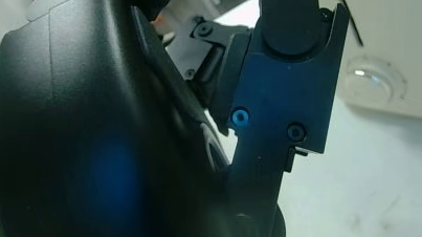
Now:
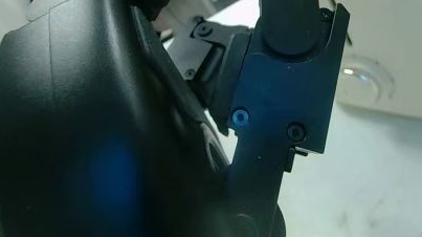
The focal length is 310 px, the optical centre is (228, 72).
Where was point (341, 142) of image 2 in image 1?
[352, 143]
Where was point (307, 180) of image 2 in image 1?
[318, 182]
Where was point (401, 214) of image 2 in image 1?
[415, 216]
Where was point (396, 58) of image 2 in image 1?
[408, 59]
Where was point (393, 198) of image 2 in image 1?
[406, 200]
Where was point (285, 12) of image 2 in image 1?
on the gripper
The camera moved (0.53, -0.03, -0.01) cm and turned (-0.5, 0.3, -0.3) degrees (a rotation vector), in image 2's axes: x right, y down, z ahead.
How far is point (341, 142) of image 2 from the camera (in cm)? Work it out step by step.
In image 1: (352, 143)
Lens distortion: small
Without the rotation = (352, 143) rotated by (0.5, -0.3, 0.3) degrees = (350, 141)
Disparity in x = 350 - 341 = 9 px, too small to triangulate
Depth by eye ~ 21.3 cm
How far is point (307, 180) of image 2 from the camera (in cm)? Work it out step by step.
In image 1: (318, 182)
Lens distortion: small
Without the rotation = (318, 182) rotated by (0.5, -0.3, 0.3) degrees = (315, 179)
Disparity in x = 315 - 307 = 8 px, too small to triangulate
Depth by eye ~ 20.5 cm
